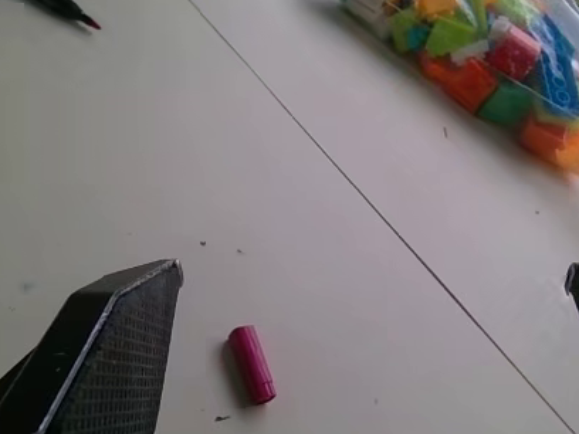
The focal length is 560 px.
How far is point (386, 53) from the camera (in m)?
0.508
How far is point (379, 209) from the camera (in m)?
0.351
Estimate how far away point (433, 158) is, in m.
0.426
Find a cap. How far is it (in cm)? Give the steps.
Pixel: (251, 365)
Opposite edges: (237, 326), (266, 404)
Size in pixels = √((266 − 237)² + (404 − 326)²) = 83 px
Physical size ≈ 3.3 cm
Depth = focal length × physical size / size in pixels = 560 × 3.3 / 83 = 22.3 cm
